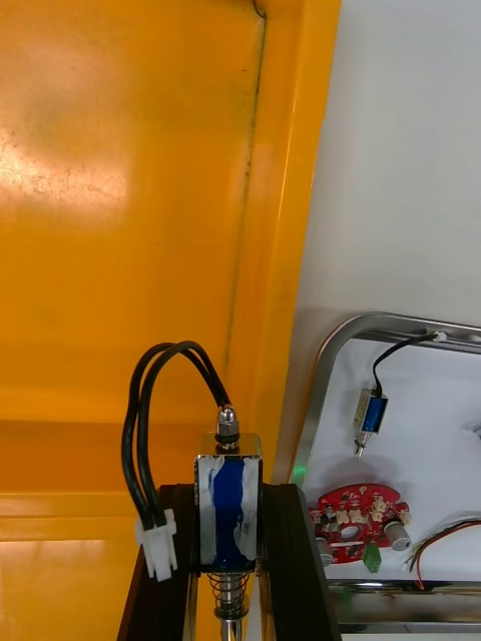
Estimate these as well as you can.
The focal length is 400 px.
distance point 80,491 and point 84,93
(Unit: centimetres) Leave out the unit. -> 22.0
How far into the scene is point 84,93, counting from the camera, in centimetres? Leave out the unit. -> 22.2
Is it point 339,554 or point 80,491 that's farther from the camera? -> point 339,554
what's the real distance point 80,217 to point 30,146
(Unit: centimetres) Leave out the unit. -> 4.7
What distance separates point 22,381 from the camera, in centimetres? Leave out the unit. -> 25.3
